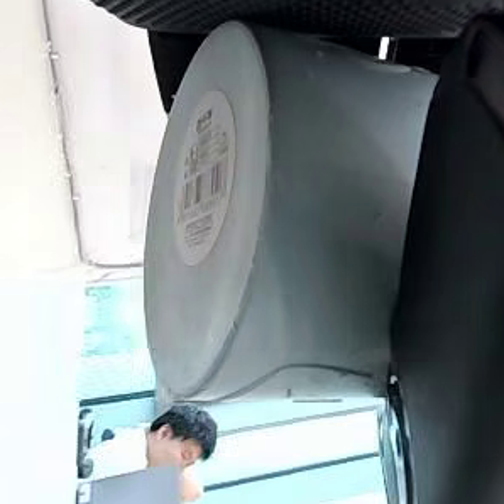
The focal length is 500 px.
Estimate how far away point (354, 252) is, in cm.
7.4
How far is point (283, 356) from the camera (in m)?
0.071
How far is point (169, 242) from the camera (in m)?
0.096
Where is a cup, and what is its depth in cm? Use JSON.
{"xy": [274, 212], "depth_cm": 6.9}
